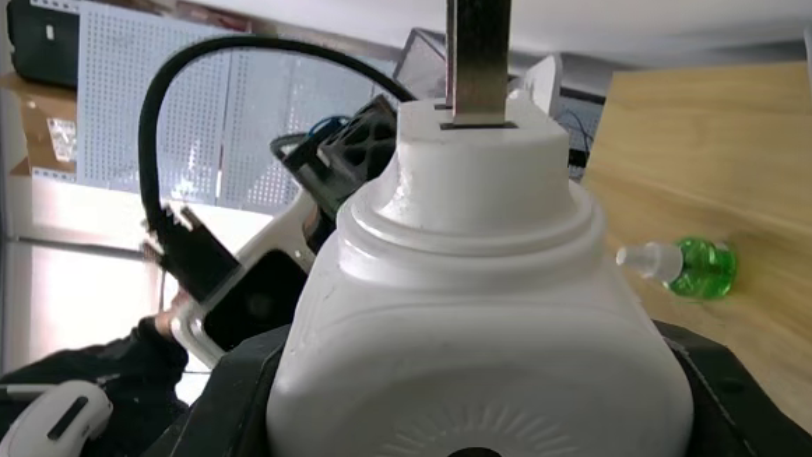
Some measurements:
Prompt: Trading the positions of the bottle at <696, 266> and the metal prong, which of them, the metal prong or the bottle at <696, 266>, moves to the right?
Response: The metal prong.

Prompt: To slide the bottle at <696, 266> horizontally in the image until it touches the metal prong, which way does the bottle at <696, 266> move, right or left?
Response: Left.

